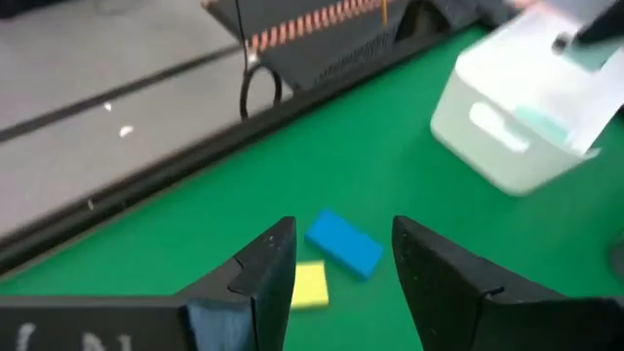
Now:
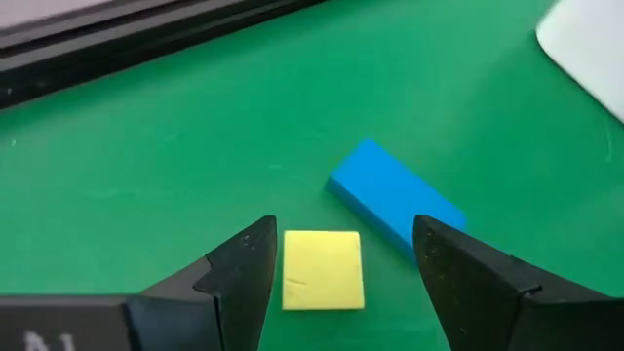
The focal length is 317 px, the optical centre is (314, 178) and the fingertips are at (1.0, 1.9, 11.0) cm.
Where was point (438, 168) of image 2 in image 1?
[372, 221]
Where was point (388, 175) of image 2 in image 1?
[339, 230]
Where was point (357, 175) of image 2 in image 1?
[321, 232]
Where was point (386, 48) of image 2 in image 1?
[337, 146]
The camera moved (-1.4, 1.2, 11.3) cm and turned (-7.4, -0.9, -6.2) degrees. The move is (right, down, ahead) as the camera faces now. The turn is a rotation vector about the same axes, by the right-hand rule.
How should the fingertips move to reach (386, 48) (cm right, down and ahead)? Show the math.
Same point in image 1: (337, 146)
Lens distortion: small
Corrected for the turn = (337, 146) rotated by (7.4, 0.9, 6.2) degrees = (348, 107)
Shift in y = 107 - 48 = 59 px
Pixels from centre = 107 - 178 = -71 px
Depth = (focal length * move down - pixels from centre * move ahead) / shift = (317 * 1.2 - (-71) * 11.3) / 59 = (380.4 - (-802.3)) / 59 = 1182.7 / 59 = 20.0 cm
Right of the camera = (x - centre x) * depth / focal length = (386 - 314) * 20.0 / 317 = 4.5 cm
Down from the camera = (y - centre y) * depth / focal length = (48 - 178) * 20.0 / 317 = -8.2 cm
From the fingertips = (right, down, depth) - fingertips = (4.5, -8.2, 20.0) - (1.0, 1.9, 11.0) = (3.5, -10.1, 9.0) cm
Between the fingers? no
